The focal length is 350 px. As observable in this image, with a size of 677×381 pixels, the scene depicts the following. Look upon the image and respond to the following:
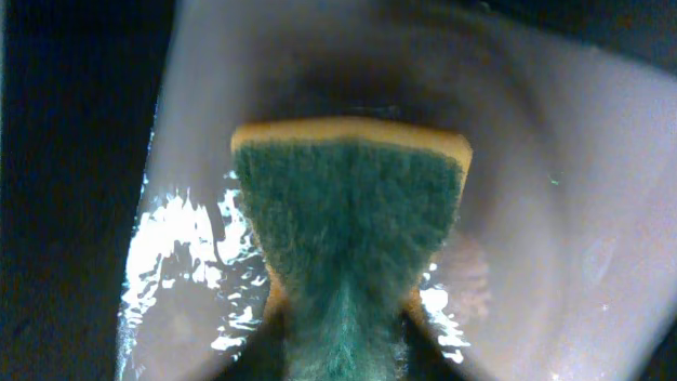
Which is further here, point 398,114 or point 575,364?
point 575,364

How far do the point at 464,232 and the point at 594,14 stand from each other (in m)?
0.07

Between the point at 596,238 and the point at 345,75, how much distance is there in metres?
0.09

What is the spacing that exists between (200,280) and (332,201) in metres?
0.06

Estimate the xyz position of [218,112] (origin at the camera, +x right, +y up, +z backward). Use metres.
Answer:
(-0.032, 0.021, -0.095)

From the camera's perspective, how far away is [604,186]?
0.333ft

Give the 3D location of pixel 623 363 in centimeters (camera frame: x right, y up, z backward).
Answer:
(9.9, -6.0, -12.0)

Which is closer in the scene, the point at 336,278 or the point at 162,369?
the point at 336,278

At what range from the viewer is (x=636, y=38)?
0.09m

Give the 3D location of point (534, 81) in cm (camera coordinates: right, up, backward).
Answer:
(5.3, 2.9, -9.3)

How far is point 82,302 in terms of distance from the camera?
0.09 metres

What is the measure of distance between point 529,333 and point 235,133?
0.11 m

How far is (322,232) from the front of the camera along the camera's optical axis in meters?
0.08

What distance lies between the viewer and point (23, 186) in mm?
64

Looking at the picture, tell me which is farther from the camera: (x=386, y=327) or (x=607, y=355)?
(x=607, y=355)

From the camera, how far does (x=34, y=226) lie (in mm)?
69

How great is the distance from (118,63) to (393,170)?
2.51 inches

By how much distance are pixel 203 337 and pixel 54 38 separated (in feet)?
0.30

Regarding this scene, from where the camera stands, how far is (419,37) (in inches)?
3.53

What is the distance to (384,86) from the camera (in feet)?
0.30

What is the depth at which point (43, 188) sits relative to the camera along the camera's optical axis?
0.223ft
